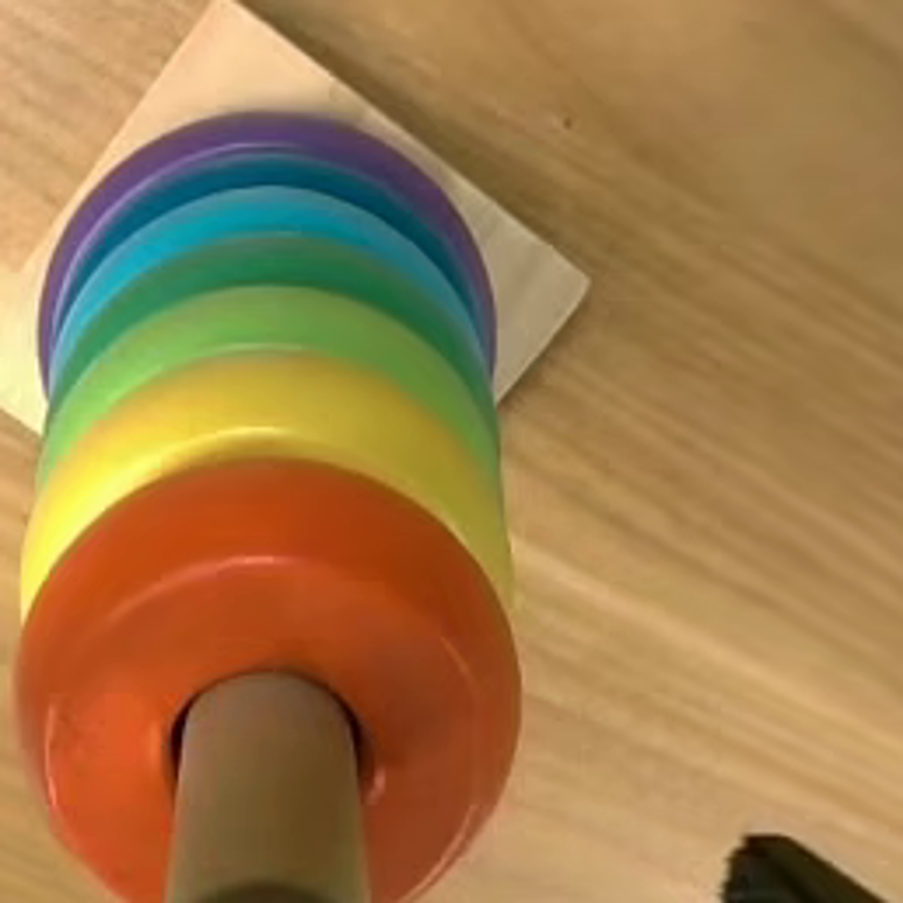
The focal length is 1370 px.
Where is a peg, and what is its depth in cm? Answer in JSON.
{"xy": [267, 799], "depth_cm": 9.9}
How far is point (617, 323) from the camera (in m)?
0.26
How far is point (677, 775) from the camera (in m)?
0.30
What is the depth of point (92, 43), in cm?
24.8
